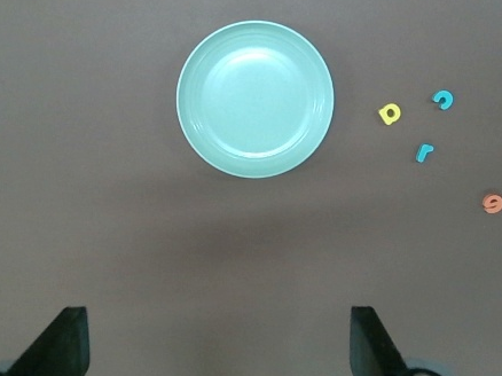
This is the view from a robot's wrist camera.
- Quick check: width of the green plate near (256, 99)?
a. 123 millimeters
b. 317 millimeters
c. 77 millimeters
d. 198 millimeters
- d.
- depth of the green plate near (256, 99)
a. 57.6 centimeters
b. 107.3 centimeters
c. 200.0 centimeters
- a.
